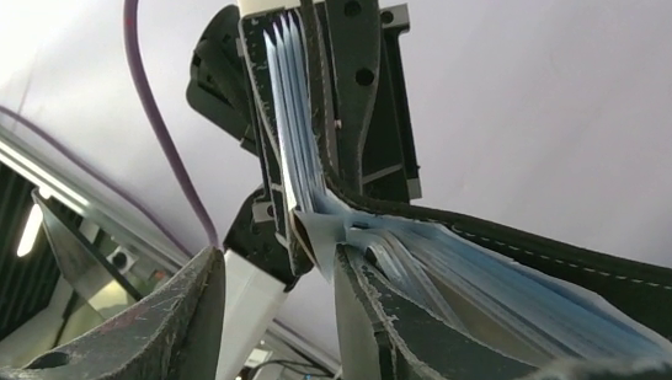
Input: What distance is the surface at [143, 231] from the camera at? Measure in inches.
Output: approx. 30.5 in
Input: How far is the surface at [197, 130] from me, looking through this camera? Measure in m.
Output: approx. 0.715 m
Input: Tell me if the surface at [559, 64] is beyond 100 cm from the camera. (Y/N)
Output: N
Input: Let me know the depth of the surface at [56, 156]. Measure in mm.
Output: approx. 783 mm
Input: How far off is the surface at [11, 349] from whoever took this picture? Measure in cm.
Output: approx. 415.3 cm
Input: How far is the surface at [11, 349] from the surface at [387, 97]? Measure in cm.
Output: approx. 493.4 cm
